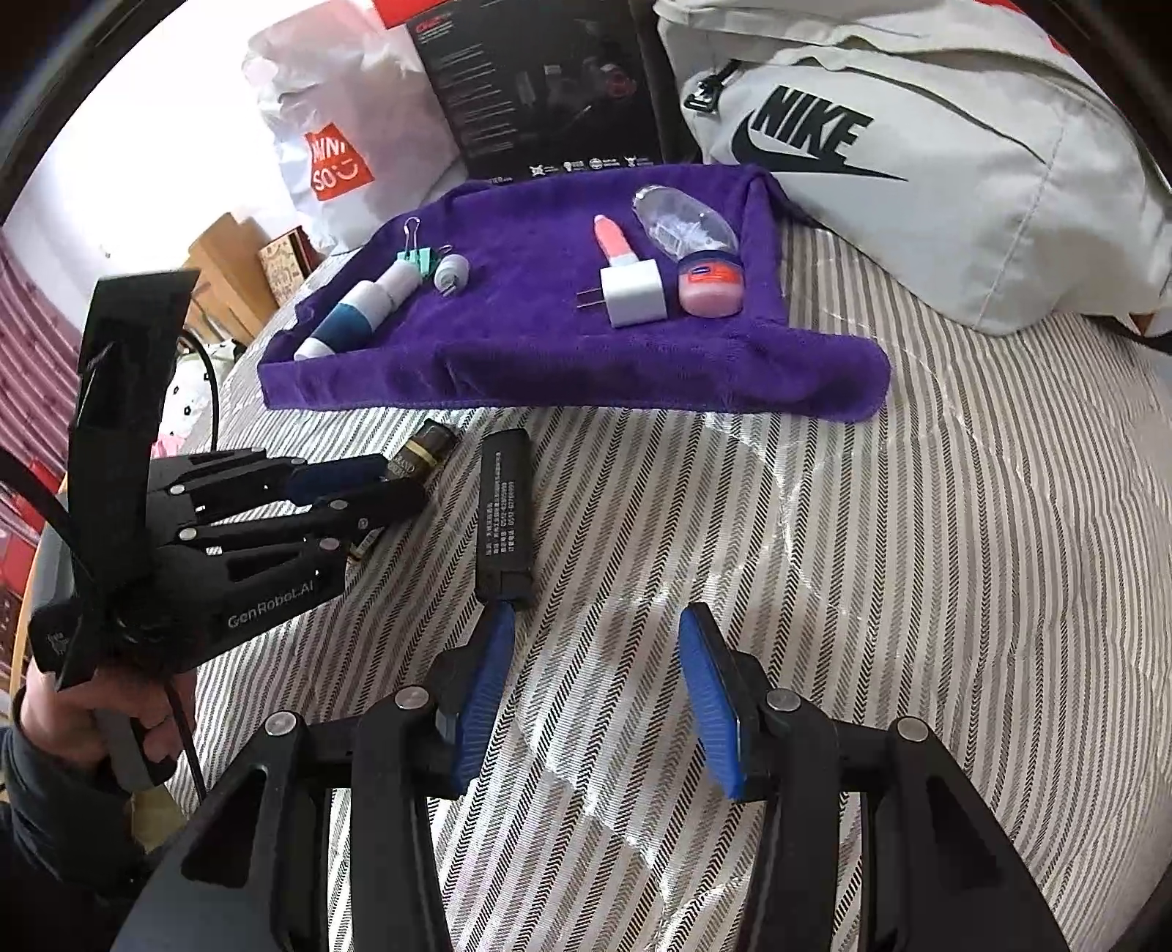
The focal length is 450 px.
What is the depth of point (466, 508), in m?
0.19
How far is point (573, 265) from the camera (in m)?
0.26
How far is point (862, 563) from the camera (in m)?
0.14
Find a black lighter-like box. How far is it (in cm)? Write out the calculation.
Location: (506, 467)
Edges: (478, 515), (532, 517)
Size in pixels = sqrt((532 - 478)^2 + (517 - 515)^2) = 54 px
Real size: about 2.1 cm
Depth = focal length * real size / size in pixels = 450 * 2.1 / 54 = 17.5 cm
